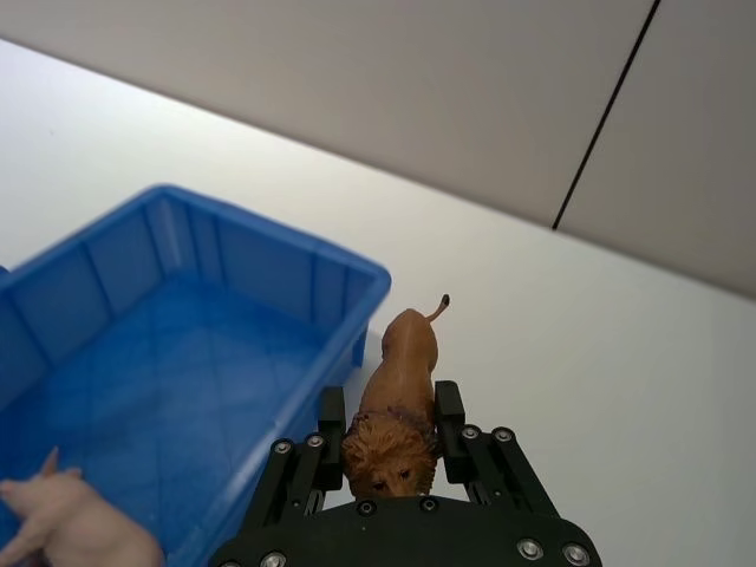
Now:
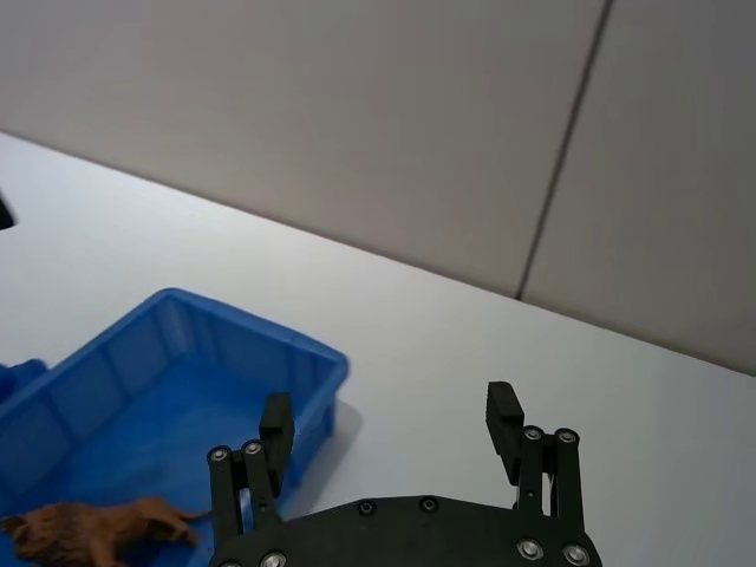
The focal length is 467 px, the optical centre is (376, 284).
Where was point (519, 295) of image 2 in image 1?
[555, 224]
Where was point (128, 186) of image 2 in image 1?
[104, 87]
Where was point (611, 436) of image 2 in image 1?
[669, 377]
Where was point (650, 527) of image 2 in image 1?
[721, 475]
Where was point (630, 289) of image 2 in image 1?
[686, 221]
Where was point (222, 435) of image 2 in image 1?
[229, 361]
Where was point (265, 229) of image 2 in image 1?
[267, 143]
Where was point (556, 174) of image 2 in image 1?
[623, 78]
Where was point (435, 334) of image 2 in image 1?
[467, 262]
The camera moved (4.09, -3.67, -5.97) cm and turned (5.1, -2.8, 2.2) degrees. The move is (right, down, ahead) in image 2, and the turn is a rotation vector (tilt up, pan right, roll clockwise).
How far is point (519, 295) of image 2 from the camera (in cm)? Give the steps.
Match in image 1: (555, 224)
Lens distortion: small
Without the rotation = (555, 224) rotated by (-5.1, 2.8, -2.2) degrees = (578, 258)
Disparity in x = 578 - 519 = 59 px
Pixels from centre = 578 - 376 = 202 px
Depth = (focal length * move right - pixels from centre * move ahead) / disparity = (467 * 4.09 - 202 * (-5.97)) / 59 = (1910.03 - (-1205.94)) / 59 = 3115.97 / 59 = 52.8 cm
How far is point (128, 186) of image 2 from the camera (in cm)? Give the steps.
Match in image 1: (104, 87)
Lens distortion: small
Without the rotation = (104, 87) rotated by (-5.1, 2.8, -2.2) degrees = (135, 148)
Disparity in y = 148 - 186 = -38 px
Pixels from centre = 148 - 284 = -136 px
Depth = (focal length * move down - pixels from centre * move ahead) / disparity = (467 * (-3.67) - (-136) * (-5.97)) / (-38) = (-1713.89 - 811.92) / (-38) = -2525.81 / (-38) = 66.5 cm
